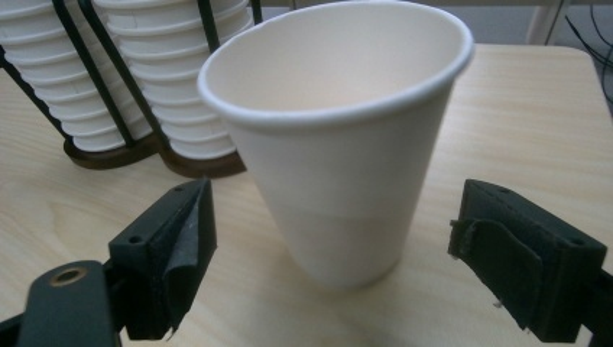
How far apart, point to point, are point (x=38, y=60) and the cup at (x=340, y=166)?
They're about 0.236 meters apart.
What's the straight distance from point (x=184, y=247) over to point (x=443, y=330)?
Roughly 0.123 meters in a straight line.
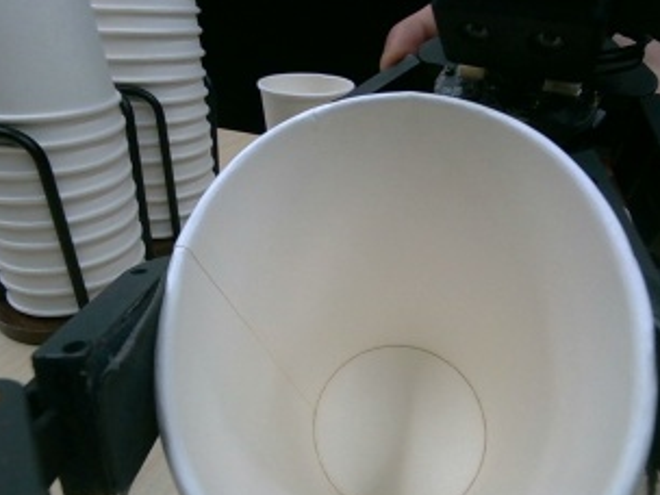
How far apart, point to point, are point (x=239, y=313) and the cup at (x=407, y=311)?
They're about 0.053 meters apart.
What's the straight distance from point (x=118, y=409) over to point (x=496, y=37)?
Roughly 0.118 meters in a straight line.
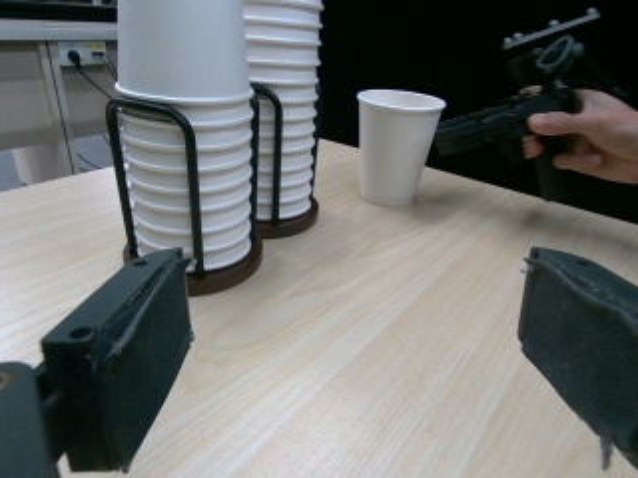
How far apart, point to point, are point (x=68, y=72) and the cup at (x=397, y=144)?
They're about 1.531 meters apart.
What's the straight distance from point (x=429, y=309) over to point (x=56, y=355)?
Roughly 0.277 meters in a straight line.
